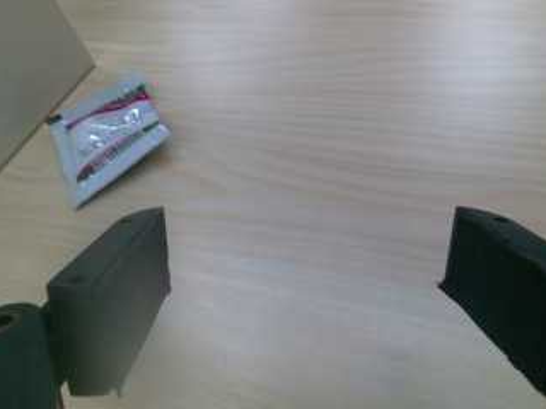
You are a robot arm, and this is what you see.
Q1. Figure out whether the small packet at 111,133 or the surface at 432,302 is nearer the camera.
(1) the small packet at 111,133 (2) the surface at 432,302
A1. (2)

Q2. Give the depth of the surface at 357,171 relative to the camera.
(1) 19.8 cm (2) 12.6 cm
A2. (1)

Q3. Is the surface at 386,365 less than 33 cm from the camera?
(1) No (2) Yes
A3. (2)

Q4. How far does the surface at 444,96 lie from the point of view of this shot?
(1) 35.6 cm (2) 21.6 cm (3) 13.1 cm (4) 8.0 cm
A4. (2)

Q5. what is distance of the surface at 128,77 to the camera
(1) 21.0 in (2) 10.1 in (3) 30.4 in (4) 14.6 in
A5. (2)

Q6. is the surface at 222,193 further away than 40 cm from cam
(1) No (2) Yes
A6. (1)

